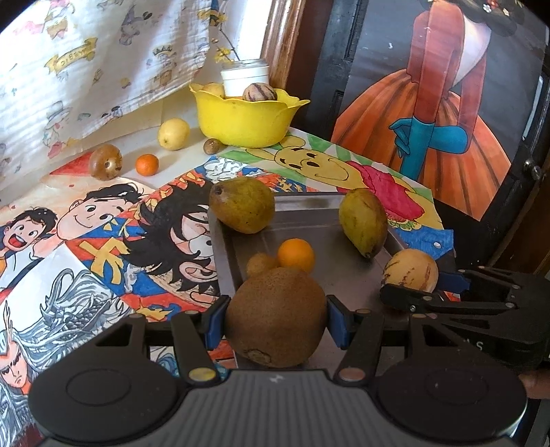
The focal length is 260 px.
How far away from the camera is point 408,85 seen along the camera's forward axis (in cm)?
55.7

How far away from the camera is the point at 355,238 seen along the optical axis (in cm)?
25.0

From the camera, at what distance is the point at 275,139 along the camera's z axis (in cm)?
42.9

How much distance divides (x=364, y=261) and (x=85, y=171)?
384 millimetres

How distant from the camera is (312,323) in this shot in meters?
0.117

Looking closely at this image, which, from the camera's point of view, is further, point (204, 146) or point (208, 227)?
point (204, 146)

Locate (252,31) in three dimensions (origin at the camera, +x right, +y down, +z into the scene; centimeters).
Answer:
(-5.7, -47.6, 44.2)

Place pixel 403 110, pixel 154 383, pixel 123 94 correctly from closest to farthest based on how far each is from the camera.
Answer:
pixel 154 383 < pixel 123 94 < pixel 403 110

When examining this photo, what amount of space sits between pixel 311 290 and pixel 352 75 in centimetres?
71.5

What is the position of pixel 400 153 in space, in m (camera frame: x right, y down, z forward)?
(0.373, -0.257, 0.680)

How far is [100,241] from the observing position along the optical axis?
0.197 metres

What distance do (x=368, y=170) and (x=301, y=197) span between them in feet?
0.776

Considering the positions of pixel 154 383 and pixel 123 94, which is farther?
pixel 123 94

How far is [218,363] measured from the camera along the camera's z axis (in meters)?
0.147

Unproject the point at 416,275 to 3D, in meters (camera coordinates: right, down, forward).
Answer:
(0.109, 0.029, 0.179)

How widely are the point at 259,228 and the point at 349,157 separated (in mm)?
343

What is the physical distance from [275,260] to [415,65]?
707 mm

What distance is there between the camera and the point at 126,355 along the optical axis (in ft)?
0.199

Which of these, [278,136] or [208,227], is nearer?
[208,227]

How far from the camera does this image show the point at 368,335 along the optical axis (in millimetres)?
80

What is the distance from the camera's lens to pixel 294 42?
435 mm

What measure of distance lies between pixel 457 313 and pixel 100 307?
244 mm

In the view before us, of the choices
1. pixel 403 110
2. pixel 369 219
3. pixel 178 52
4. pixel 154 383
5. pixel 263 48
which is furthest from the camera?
pixel 403 110
